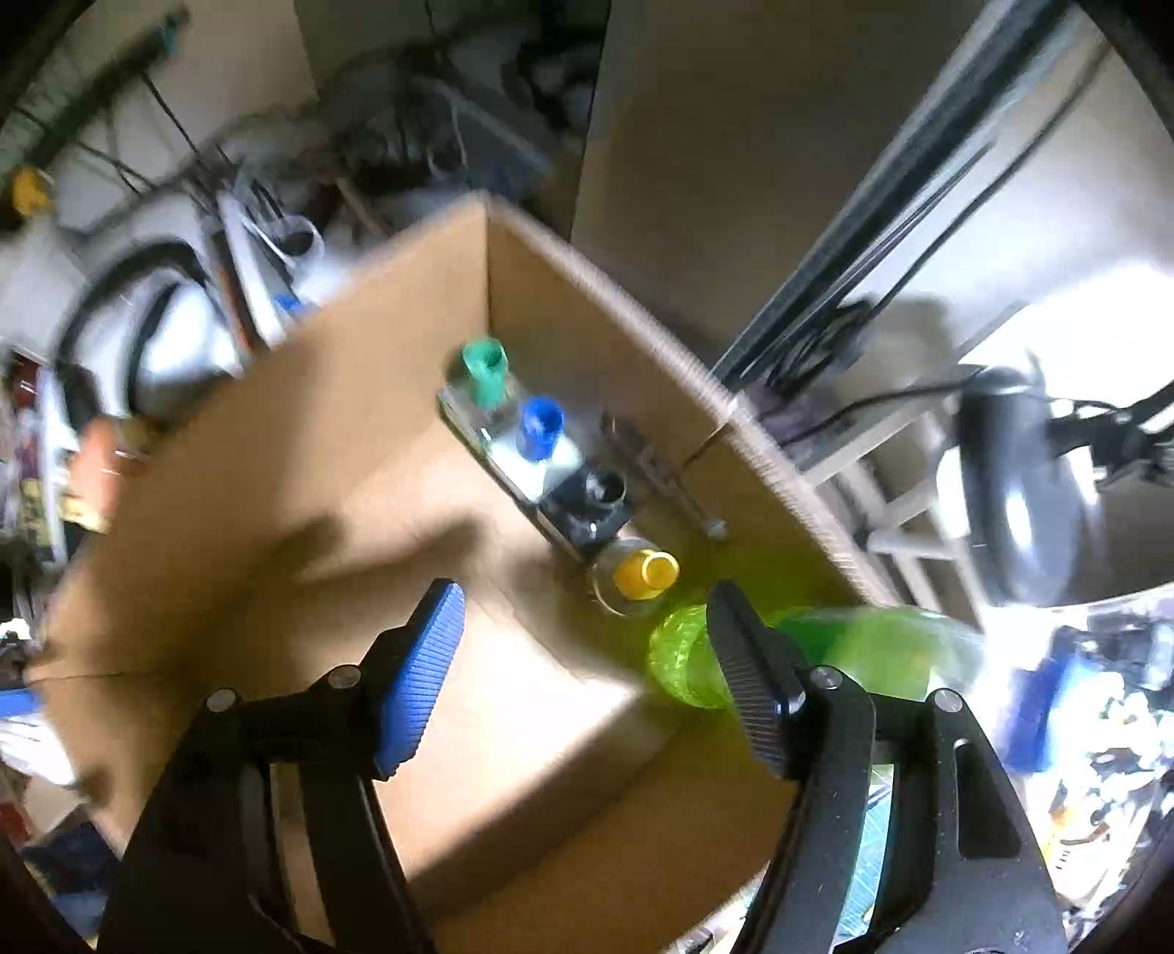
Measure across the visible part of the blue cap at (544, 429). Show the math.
Physical size ≈ 2.4 cm
Endpoints: (517, 427), (563, 431)
Size in pixels = √((563 - 517)² + (431 - 427)²) = 46 px
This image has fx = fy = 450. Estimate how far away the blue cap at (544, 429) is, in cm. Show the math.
Depth = focal length × physical size / size in pixels = 450 × 2.4 / 46 = 23.5 cm
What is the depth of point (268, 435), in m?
0.168
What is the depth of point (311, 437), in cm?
19.8
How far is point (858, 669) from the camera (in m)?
0.102
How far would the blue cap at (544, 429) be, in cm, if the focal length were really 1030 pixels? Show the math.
Depth = focal length × physical size / size in pixels = 1030 × 2.4 / 46 = 53.7 cm
